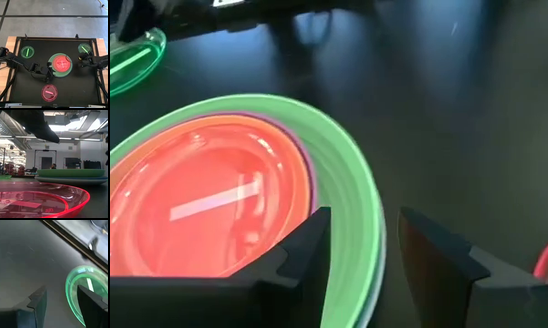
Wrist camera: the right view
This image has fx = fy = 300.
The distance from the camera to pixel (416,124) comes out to 29 centimeters.
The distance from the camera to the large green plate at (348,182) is 22 centimeters.
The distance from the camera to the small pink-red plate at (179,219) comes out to 24 centimeters.
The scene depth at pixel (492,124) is 28 centimeters.
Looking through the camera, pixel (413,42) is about 36 centimeters away.
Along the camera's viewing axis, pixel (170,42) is 46 centimeters out.
